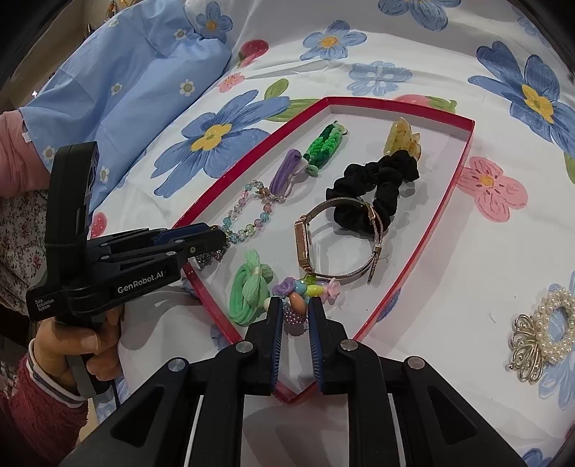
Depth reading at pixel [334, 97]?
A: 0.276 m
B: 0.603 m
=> A: 0.276 m
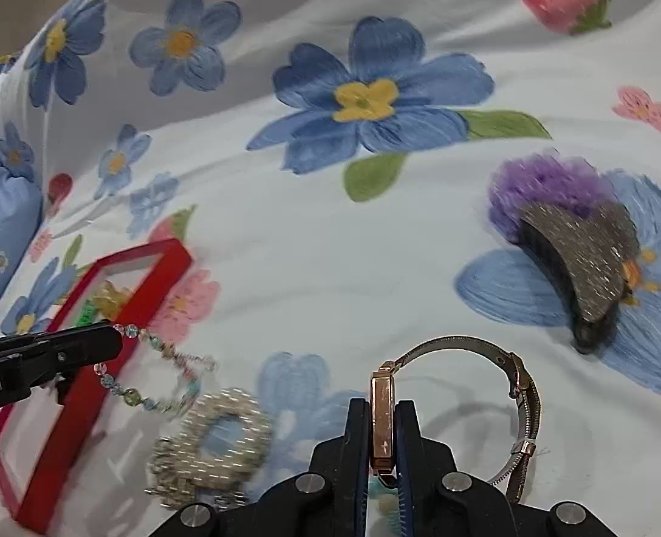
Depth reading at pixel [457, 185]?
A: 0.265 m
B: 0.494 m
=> A: 0.265 m
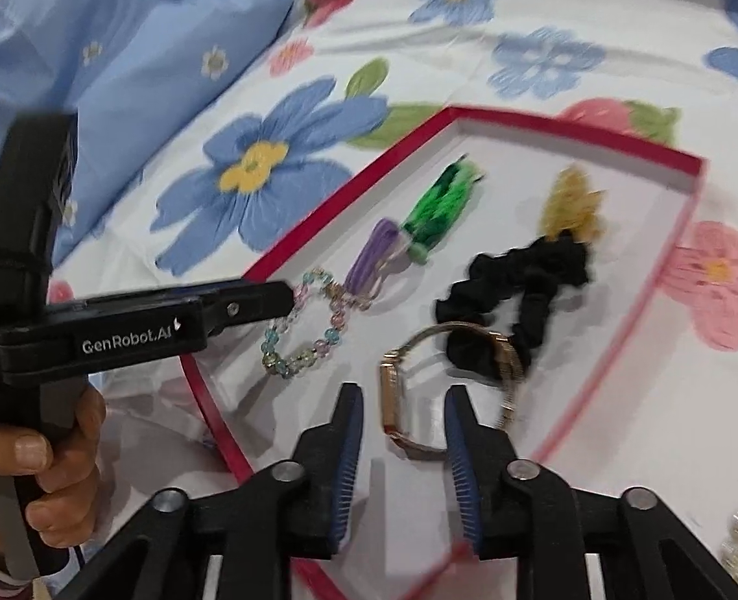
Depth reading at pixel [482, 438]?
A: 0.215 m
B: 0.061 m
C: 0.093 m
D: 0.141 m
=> C: 0.093 m
